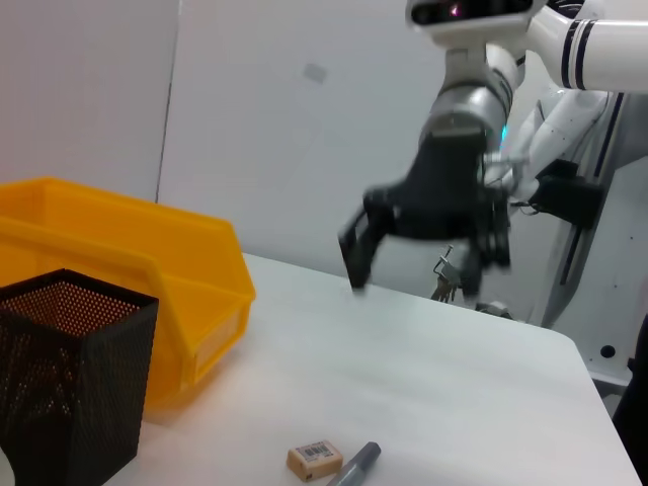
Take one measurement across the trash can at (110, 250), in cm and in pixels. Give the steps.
True span ≈ 23.4 cm
Edge pixels: (30, 180), (225, 351)
Span in pixels = √((225 - 30)² + (351 - 180)²) = 259 px
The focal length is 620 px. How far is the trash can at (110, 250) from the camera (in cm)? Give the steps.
Depth = focal length × true span / span in pixels = 620 × 23.4 / 259 = 56.0 cm
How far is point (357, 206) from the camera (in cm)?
86.2
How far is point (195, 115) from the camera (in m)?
0.86
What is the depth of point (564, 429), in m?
0.55
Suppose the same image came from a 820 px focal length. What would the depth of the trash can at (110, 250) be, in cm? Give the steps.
Depth = focal length × true span / span in pixels = 820 × 23.4 / 259 = 74.1 cm
